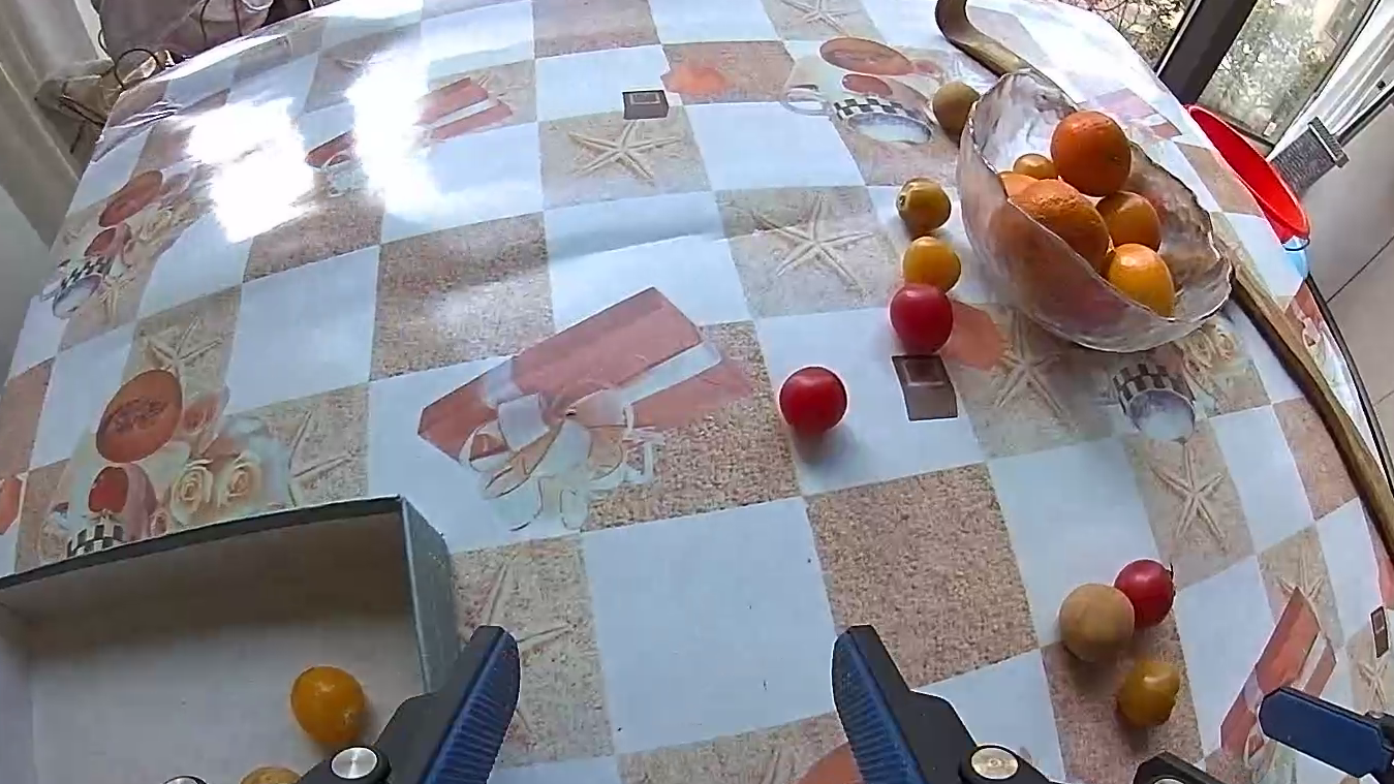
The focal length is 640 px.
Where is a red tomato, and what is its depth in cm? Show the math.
Position in the image: (809, 398)
Endpoints: (778, 400), (846, 400)
Size in pixels = 846 - 778 = 68 px
True size ≈ 2.1 cm
Depth = focal length × true size / size in pixels = 640 × 2.1 / 68 = 19.8 cm
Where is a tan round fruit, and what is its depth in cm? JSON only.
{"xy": [1095, 617], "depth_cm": 15.6}
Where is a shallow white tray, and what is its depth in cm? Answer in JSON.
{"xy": [154, 617], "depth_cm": 15.9}
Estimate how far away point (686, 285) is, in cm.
21.6
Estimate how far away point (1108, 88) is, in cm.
29.8
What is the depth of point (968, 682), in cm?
16.7
